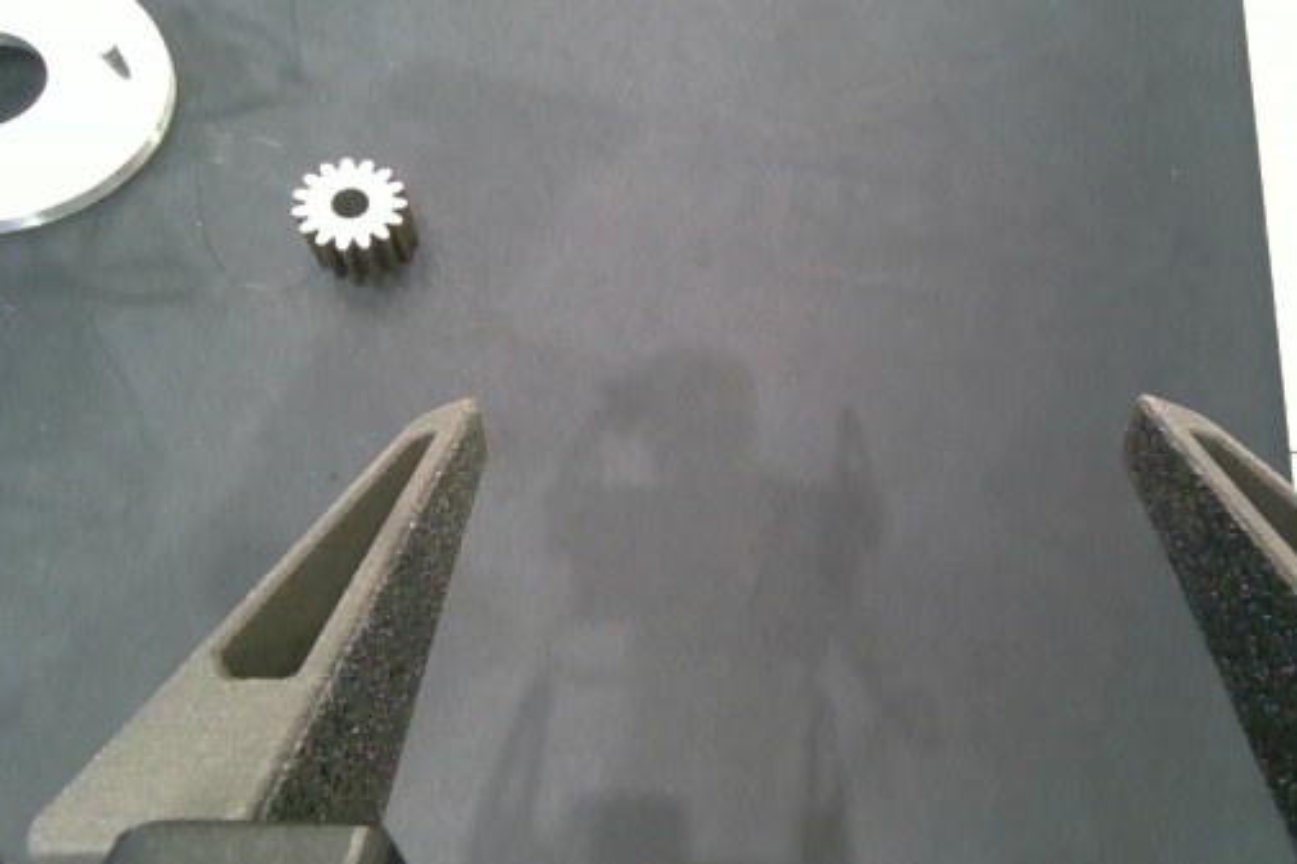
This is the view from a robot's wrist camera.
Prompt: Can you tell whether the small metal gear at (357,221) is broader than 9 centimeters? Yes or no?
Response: No

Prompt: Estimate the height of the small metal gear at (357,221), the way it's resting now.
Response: It's 2.6 centimeters tall.

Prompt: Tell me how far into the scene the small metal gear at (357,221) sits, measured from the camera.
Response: I'd estimate 32.3 centimeters.

